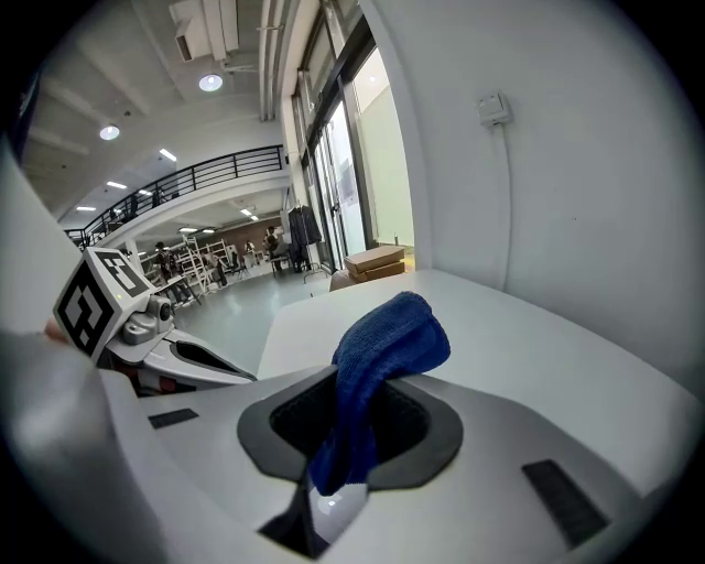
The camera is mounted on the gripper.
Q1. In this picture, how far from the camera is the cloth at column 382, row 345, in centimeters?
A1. About 9.3 cm.

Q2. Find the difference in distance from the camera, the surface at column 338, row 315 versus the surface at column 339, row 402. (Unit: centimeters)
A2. 32.6 cm farther.

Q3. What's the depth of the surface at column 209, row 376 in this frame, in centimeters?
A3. Looks like 10.2 cm.

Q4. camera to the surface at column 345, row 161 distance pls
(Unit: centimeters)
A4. That's 166.9 cm.

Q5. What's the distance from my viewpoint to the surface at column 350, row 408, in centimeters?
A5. It's 8.4 cm away.

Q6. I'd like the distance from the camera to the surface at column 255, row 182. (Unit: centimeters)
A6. Approximately 335.8 cm.

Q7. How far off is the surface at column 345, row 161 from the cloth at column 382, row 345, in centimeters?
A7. Looks like 211.9 cm.

